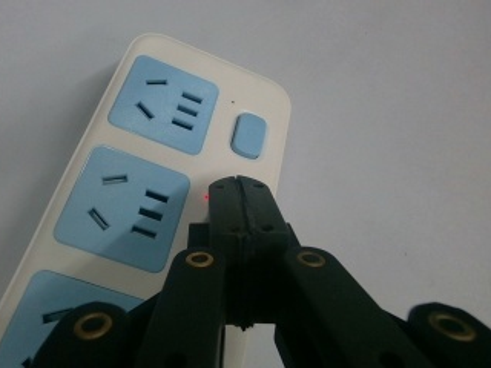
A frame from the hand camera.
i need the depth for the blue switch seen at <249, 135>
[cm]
~12.6 cm.
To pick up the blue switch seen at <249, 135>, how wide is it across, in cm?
~1.2 cm.
